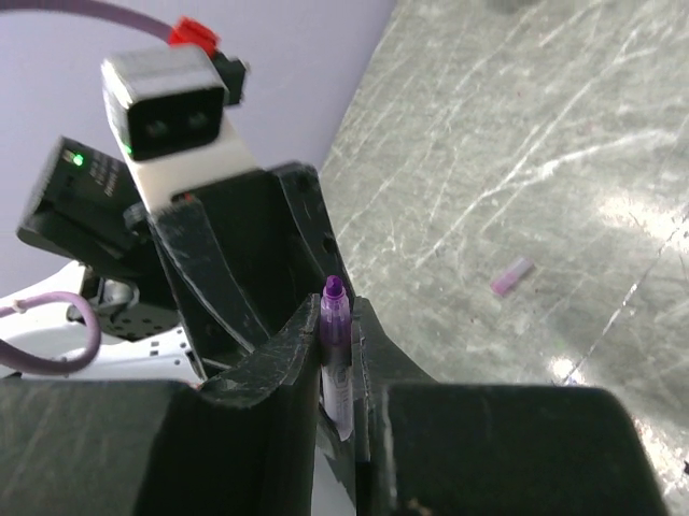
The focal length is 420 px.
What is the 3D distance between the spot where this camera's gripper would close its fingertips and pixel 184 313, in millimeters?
80

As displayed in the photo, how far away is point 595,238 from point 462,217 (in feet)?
0.44

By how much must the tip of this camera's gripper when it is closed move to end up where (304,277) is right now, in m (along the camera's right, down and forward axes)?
(-0.018, -0.008, 0.050)

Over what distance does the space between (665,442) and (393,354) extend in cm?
25.5

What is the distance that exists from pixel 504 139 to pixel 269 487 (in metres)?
0.40

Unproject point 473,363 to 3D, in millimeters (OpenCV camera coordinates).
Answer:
(106, 96, 373)

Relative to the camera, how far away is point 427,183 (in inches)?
18.82

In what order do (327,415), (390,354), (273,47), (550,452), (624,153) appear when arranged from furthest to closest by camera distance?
1. (273,47)
2. (624,153)
3. (327,415)
4. (390,354)
5. (550,452)

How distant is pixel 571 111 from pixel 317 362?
1.123ft

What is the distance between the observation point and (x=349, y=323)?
0.426 feet

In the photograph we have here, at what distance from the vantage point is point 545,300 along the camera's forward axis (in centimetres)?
33.3

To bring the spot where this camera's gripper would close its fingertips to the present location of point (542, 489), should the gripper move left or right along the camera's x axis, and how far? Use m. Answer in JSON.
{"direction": "right", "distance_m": 0.019}

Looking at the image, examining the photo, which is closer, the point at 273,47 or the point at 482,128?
the point at 482,128

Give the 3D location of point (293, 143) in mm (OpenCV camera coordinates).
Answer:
(-97, -183, 687)

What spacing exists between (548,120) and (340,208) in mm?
315

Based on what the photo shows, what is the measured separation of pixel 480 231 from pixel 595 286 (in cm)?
12.0

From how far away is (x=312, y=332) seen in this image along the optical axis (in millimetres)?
110

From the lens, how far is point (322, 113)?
26.95 inches

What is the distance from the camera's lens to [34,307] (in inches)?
12.93

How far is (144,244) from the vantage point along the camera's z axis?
0.835 ft

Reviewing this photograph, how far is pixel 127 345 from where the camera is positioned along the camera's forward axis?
0.42 metres

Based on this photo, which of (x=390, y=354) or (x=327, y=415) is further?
(x=327, y=415)

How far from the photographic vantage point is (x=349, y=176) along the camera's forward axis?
61.7cm

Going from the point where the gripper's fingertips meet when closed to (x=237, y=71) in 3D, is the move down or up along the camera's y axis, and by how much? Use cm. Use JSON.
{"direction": "up", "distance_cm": 9.6}

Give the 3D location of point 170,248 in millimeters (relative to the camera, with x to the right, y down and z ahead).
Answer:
(-73, -3, 170)

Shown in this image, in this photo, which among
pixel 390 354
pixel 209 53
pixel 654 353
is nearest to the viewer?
pixel 390 354

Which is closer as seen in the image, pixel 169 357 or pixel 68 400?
pixel 68 400
